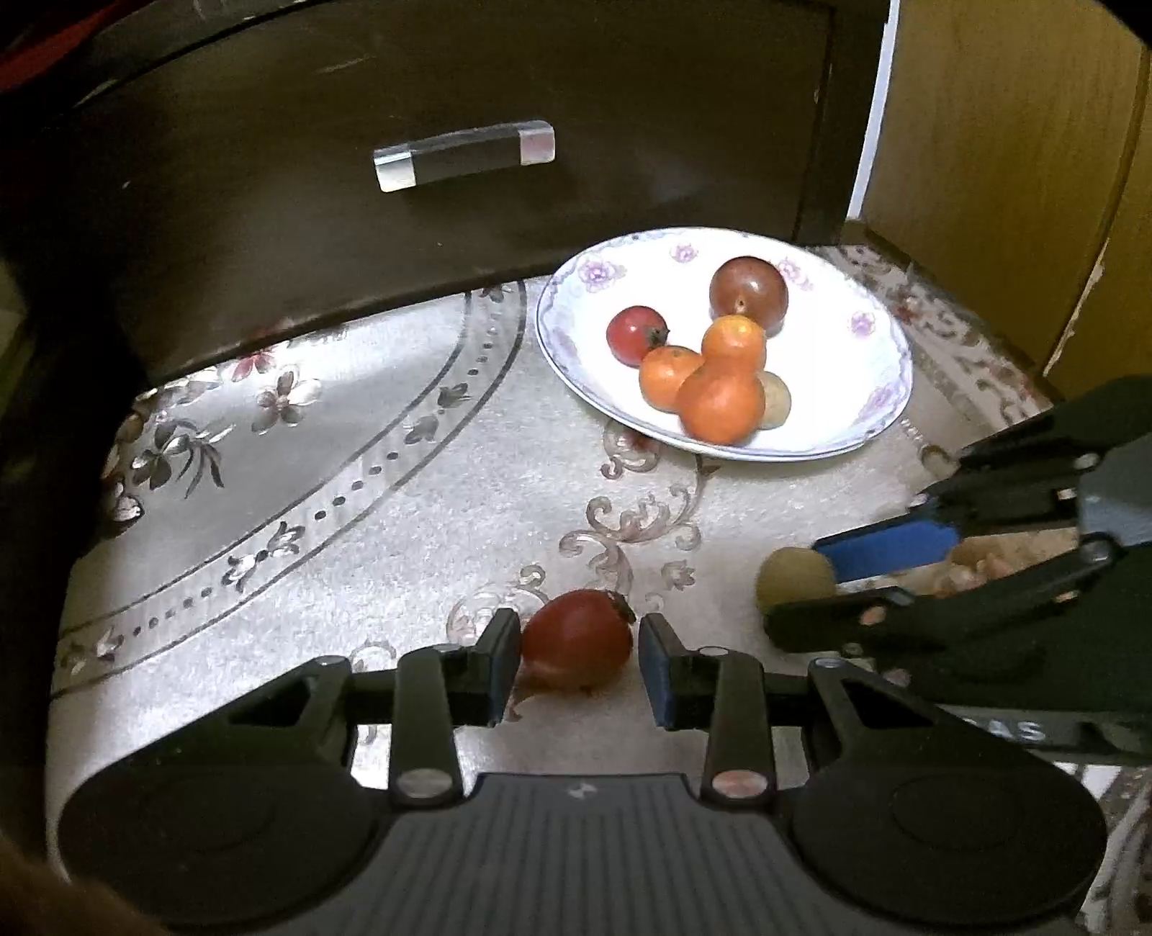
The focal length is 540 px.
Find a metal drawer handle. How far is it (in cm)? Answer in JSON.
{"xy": [530, 141], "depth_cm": 21.8}
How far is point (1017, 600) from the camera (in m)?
0.09
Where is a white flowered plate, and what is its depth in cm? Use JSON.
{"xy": [842, 356], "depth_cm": 24.4}
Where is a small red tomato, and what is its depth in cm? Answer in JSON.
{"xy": [638, 330], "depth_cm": 22.8}
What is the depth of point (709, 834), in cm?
5.0
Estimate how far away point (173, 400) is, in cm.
24.4
